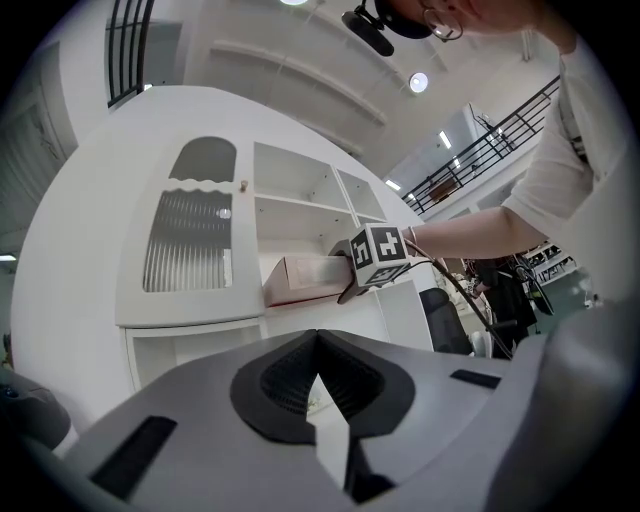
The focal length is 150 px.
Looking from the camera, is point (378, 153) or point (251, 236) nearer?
point (251, 236)

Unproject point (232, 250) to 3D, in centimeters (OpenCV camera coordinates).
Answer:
(-17.9, -1.2, 28.7)

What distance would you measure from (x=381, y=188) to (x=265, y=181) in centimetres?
143.6

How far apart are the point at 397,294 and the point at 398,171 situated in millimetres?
5429

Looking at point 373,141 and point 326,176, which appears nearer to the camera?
point 326,176

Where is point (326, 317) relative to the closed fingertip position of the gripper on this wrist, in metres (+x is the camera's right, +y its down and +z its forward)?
(0.021, 0.200, 0.485)

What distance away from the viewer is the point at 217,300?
23.8 centimetres

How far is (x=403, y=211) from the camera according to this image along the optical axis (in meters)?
1.701

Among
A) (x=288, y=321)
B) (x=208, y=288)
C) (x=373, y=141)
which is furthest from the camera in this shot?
(x=373, y=141)

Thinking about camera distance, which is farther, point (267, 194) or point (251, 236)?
point (267, 194)

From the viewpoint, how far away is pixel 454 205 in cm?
304.0

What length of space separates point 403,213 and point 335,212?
1.524m

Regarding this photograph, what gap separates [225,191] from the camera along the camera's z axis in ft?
1.070

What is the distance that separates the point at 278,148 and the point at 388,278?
0.629 metres

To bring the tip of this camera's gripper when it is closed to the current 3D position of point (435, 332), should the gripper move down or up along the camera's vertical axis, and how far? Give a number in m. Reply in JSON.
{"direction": "down", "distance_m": 0.476}

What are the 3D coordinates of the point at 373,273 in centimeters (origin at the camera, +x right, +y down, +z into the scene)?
(7.6, 2.4, 20.4)

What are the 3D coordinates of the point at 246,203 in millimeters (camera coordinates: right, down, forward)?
(-183, -133, 347)

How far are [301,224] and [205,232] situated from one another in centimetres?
35.3

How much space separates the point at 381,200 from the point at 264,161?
123.0 cm

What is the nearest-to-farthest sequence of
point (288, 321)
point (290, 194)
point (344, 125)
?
point (288, 321) < point (290, 194) < point (344, 125)

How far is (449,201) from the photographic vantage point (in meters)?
3.122

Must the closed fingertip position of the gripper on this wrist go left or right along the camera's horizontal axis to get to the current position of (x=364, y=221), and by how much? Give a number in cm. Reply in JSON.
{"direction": "right", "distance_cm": 19.3}

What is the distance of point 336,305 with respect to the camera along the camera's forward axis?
25.46 inches

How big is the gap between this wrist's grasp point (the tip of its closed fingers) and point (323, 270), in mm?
186

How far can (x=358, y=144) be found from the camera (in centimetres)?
394.4

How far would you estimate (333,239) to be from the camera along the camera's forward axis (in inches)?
26.78

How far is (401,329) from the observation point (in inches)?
26.85
